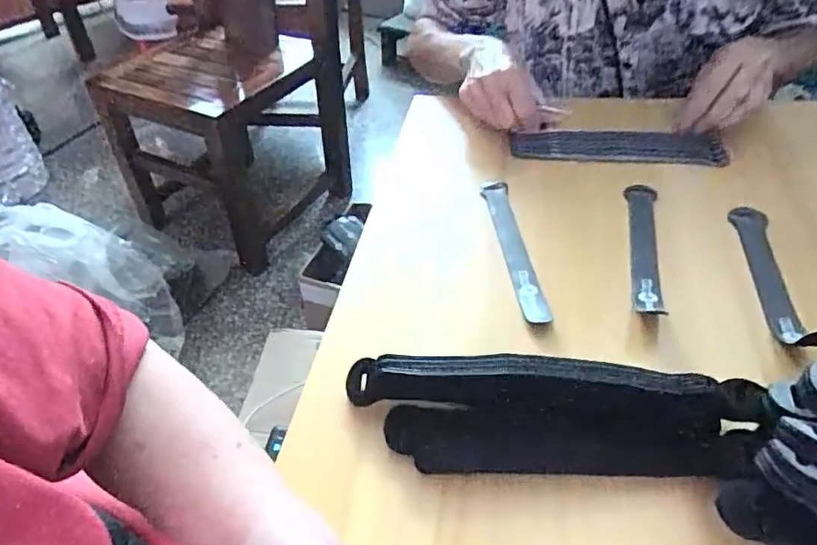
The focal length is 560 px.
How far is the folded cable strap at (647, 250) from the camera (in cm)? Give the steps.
Opposite edges: (639, 185), (649, 315)
Real size ≈ 11.1 cm
Size in the image = √((649 − 639)² + (315 − 185)²) = 130 px
Depth = focal length × real size / size in the image = 560 × 11.1 / 130 = 47.8 cm
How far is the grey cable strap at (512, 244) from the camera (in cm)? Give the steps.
Opposite edges: (490, 181), (541, 325)
Real size ≈ 13.3 cm
Size in the image = √((541 − 490)² + (325 − 181)²) = 153 px
Depth = focal length × real size / size in the image = 560 × 13.3 / 153 = 48.7 cm
